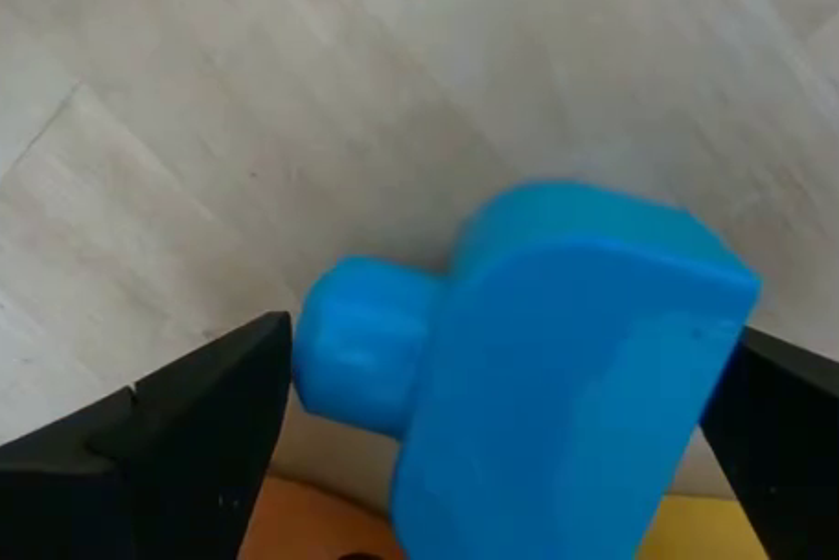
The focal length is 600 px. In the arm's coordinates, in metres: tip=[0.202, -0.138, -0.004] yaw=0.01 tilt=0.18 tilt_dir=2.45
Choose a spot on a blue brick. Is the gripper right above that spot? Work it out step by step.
Blue brick: pixel (545, 365)
Going straight down, the gripper lands at: (485, 334)
Offset right in the picture ≈ 0.009 m
Offset up in the picture ≈ 0.010 m, after correcting for the viewing angle (in raw pixels, the point is below the landing spot)
Picture right, in the arm's axes = (cos(yaw), sin(yaw)) = (cos(0.01), sin(0.01)) = (1.000, 0.010)
Picture up, in the arm's axes = (-sin(yaw), cos(yaw)) = (-0.010, 1.000)
Move = offset right · picture right + offset up · picture up = 0.009 · (1.000, 0.010) + 0.010 · (-0.010, 1.000) = (0.009, 0.010) m
Goal = tip + move = (0.202, -0.138) + (0.009, 0.010) = (0.211, -0.128) m
Distance to move = √(0.009² + 0.010²) = 0.013 m
Lined up (within 0.02 m)? 0.013 < 0.02, so yes
